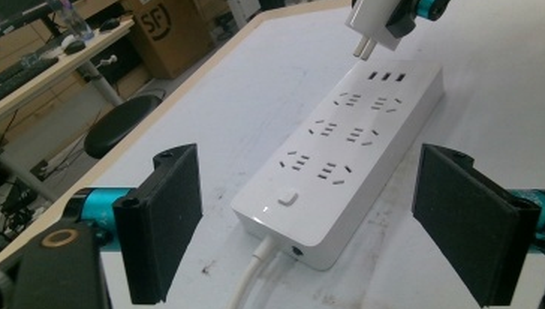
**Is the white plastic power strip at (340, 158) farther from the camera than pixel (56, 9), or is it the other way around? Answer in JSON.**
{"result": "pixel (56, 9)"}

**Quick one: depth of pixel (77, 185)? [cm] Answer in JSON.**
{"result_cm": 43.5}

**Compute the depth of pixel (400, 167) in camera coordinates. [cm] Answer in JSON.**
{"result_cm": 25.6}

